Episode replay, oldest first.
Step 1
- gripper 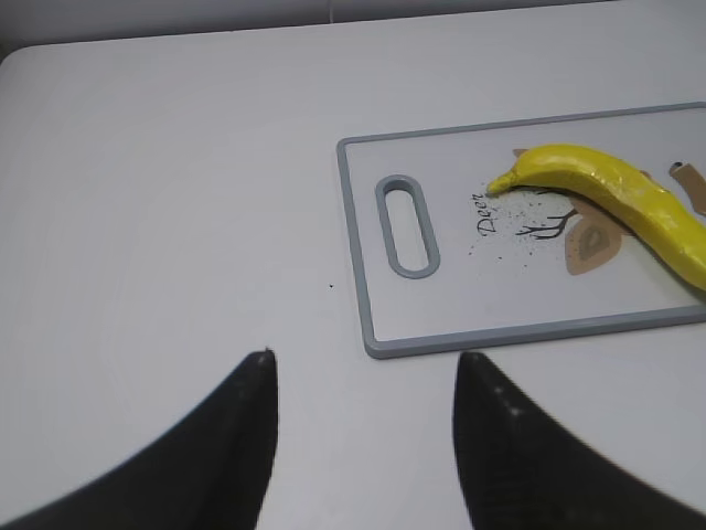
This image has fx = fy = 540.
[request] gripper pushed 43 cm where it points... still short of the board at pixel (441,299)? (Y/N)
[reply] N.
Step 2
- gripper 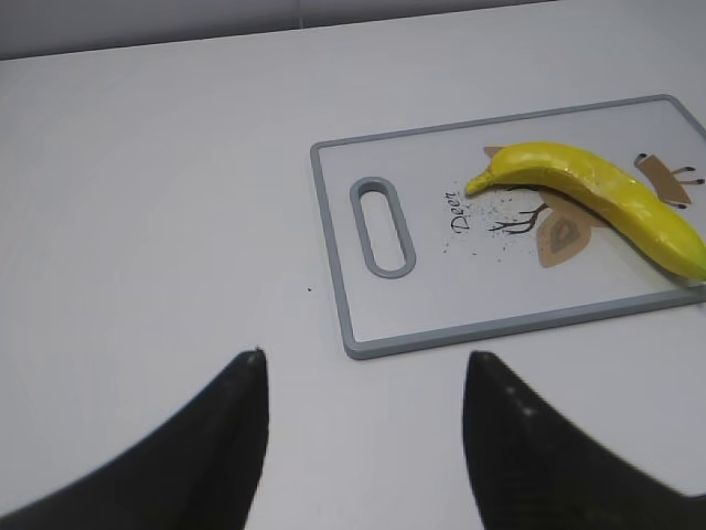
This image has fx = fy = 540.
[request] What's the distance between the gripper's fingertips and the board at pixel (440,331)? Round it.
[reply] 25 cm.
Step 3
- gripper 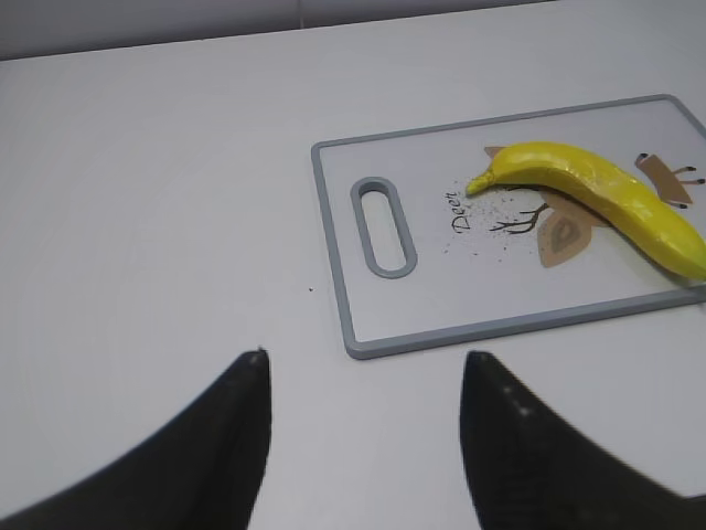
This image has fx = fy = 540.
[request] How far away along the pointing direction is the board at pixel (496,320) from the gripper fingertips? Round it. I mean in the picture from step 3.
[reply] 23 cm.
